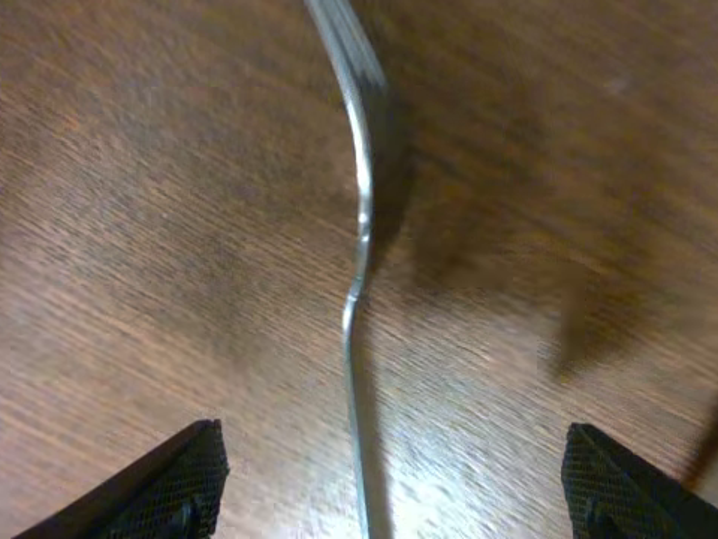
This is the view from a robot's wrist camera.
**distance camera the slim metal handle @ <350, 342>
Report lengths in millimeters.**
roughly 111 mm

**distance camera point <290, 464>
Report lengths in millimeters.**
roughly 118 mm

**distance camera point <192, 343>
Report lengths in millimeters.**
roughly 115 mm

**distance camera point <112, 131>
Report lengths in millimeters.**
roughly 108 mm

